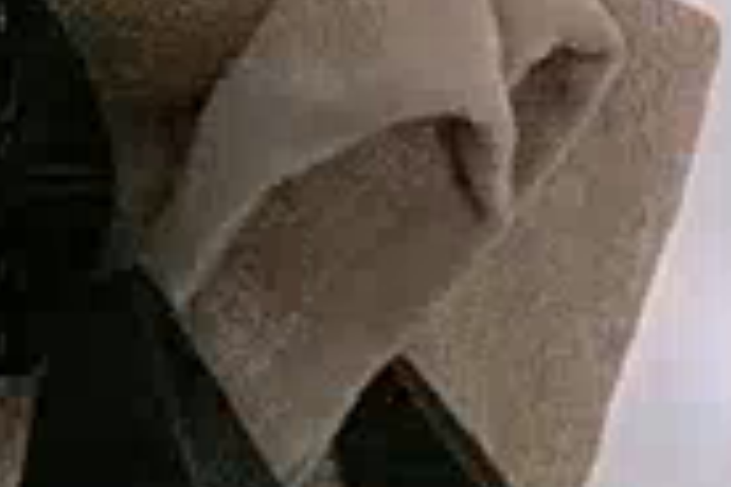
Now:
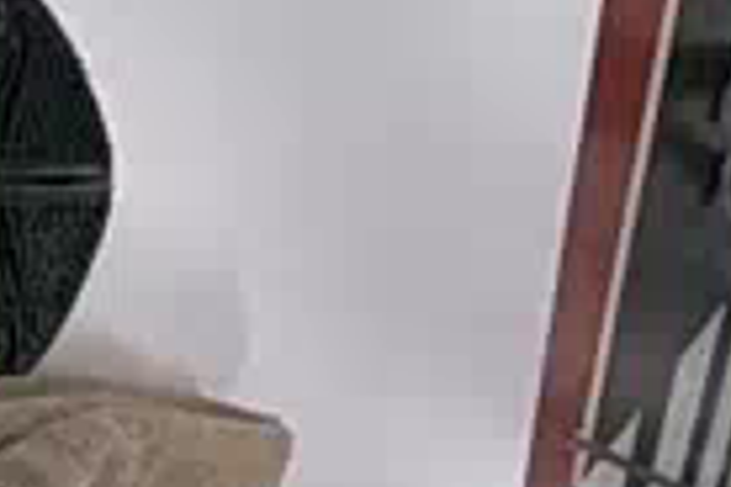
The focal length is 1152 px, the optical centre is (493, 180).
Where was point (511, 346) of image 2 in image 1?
out of view
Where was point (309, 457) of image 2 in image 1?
[714, 149]
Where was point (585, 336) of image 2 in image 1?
out of view
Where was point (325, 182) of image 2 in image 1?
out of view
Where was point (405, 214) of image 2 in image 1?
out of view
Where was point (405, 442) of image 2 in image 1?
out of view
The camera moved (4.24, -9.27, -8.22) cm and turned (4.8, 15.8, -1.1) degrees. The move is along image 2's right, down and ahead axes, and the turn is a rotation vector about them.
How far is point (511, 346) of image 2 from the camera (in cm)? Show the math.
Match in image 1: out of view, so can't triangulate
Estimated depth ≈ 64.4 cm
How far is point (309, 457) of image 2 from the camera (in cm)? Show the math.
Match in image 1: (714, 149)
Lens distortion: small
With the camera's turn undone = (714, 149) rotated by (-4.8, -15.8, 1.1) degrees = (393, 247)
Disparity in y = 247 − 457 = -210 px
Pixels from centre = 247 − 180 = 67 px
Depth = (focal length × move down − pixels from centre × move ahead) ÷ disparity = (1152 × (-9.27) − 67 × (-8.22)) ÷ (-210) = (-10679.04 − (-550.74)) ÷ (-210) = -10128.3 ÷ (-210) = 48.2 cm
